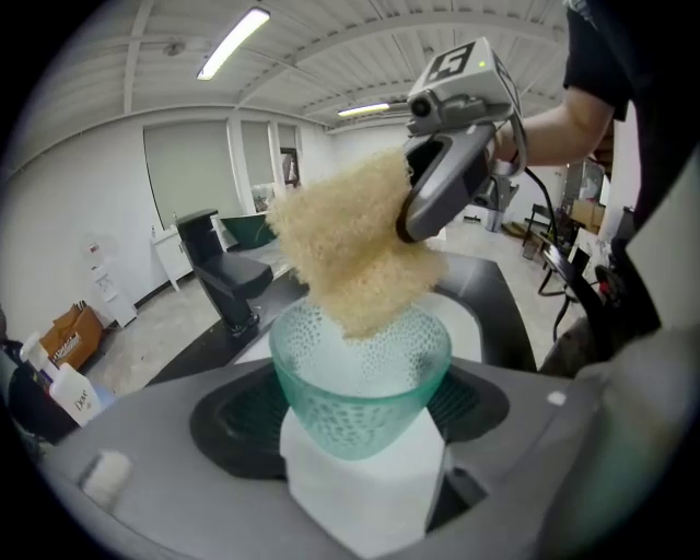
1. How long would a straight line from the surface at column 396, row 174 to the surface at column 293, row 186 be? Use metres. A rough figure will do.
5.0 m
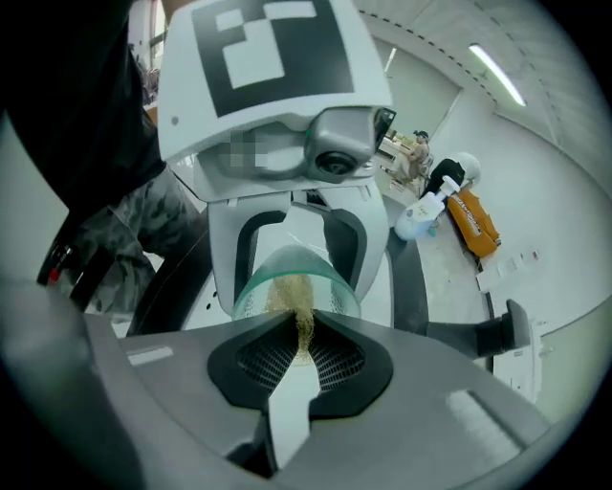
2. How long would a straight line from the surface at column 289, row 156 to the surface at column 296, row 225 be? Use metres. A rough figure will do.
0.2 m
